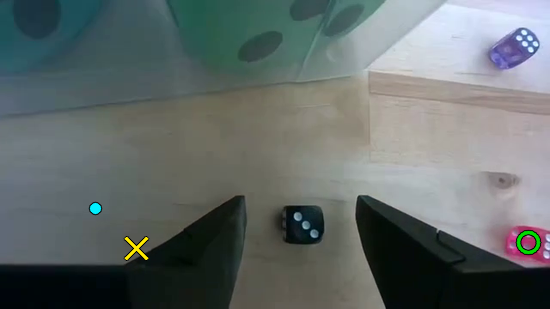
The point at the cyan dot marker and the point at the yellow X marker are 2.1 cm apart.
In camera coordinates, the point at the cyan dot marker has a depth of 10.2 cm.
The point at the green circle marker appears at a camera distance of 11.7 cm.
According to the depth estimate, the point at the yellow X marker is 10.1 cm from the camera.
